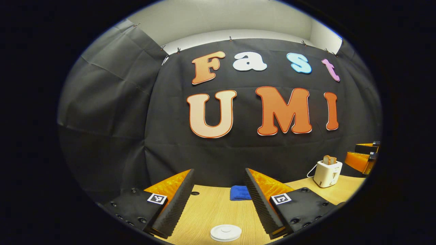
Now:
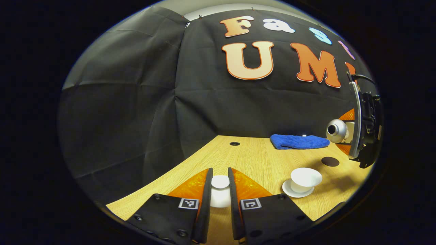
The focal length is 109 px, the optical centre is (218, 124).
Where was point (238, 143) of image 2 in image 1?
[198, 193]
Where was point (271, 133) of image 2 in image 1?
[233, 184]
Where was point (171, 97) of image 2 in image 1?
[140, 147]
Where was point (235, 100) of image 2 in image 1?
[196, 156]
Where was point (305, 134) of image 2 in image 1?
hidden
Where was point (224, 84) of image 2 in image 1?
[186, 140]
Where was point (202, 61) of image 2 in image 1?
[168, 114]
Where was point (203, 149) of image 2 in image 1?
hidden
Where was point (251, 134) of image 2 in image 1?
[213, 185]
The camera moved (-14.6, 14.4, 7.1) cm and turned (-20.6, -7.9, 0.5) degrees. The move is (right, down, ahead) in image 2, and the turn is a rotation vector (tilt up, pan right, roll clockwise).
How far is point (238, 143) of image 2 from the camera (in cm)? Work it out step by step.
In image 1: (198, 193)
Lens distortion: too large to triangulate
Depth ≈ 56.8 cm
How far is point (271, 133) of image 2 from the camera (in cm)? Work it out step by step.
In image 1: (233, 184)
Lens distortion: too large to triangulate
Depth ≈ 62.7 cm
